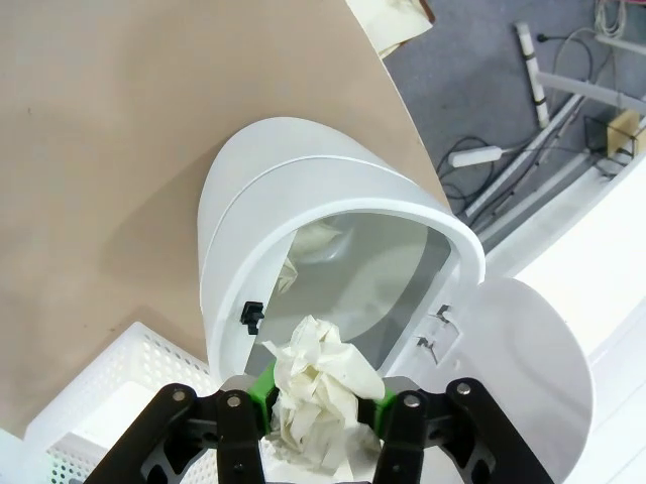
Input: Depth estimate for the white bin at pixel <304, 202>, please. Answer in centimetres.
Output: Close to 12.9 cm.
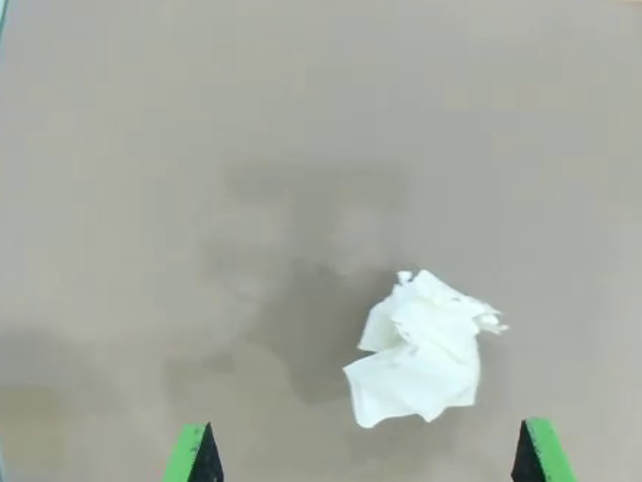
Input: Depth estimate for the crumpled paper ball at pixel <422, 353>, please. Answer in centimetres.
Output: Close to 19.4 cm.
